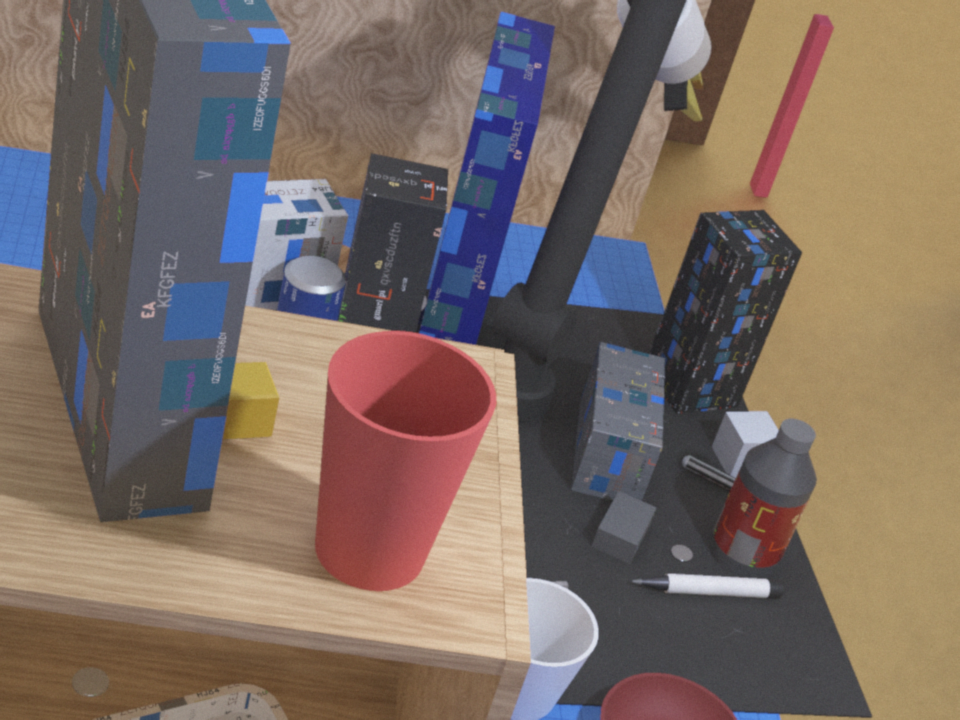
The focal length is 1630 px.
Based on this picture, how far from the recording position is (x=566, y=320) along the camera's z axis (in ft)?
4.771

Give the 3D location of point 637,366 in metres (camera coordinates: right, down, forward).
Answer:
(0.145, 0.006, 1.494)

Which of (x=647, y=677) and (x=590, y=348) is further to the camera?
(x=590, y=348)

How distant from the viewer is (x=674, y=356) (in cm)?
156.8

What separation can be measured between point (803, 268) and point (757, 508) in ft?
7.079

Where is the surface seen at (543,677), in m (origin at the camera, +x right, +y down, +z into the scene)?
(0.046, 0.230, 1.179)

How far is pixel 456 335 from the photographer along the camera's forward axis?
1.477m

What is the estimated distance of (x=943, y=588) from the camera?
272.3 centimetres

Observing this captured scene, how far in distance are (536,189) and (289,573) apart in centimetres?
109.0

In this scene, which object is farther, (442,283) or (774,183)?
(774,183)

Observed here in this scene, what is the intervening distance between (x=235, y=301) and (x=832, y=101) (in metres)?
3.580

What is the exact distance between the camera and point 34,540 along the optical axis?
0.810m

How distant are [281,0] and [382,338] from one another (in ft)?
3.168

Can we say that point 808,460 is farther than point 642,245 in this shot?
No

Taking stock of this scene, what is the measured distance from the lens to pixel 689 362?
60.84 inches

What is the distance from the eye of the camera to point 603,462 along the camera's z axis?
56.08 inches

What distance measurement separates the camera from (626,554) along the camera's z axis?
1.385 metres

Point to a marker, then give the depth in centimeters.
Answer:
[715,585], 137.2 centimeters
